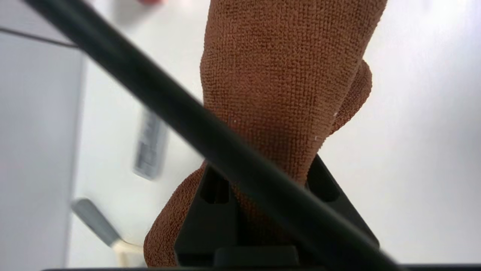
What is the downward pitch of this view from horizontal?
roughly 70 degrees
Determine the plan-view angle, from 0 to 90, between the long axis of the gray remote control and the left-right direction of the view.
roughly 75 degrees
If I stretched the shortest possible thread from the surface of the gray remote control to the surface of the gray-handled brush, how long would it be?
roughly 0.100 m
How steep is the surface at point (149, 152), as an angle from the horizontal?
roughly 5 degrees
